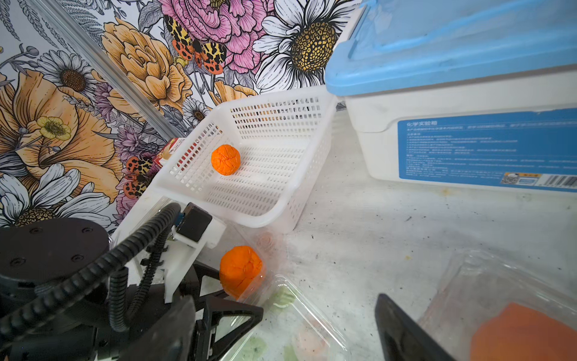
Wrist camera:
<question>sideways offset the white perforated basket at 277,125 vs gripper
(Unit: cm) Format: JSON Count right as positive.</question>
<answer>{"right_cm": -1.8}</answer>
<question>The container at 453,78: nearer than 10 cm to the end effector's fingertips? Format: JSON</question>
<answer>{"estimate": false}</answer>
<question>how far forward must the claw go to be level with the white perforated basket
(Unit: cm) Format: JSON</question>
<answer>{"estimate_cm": 41.9}</answer>
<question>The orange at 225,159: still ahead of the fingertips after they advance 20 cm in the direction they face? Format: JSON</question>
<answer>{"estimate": true}</answer>
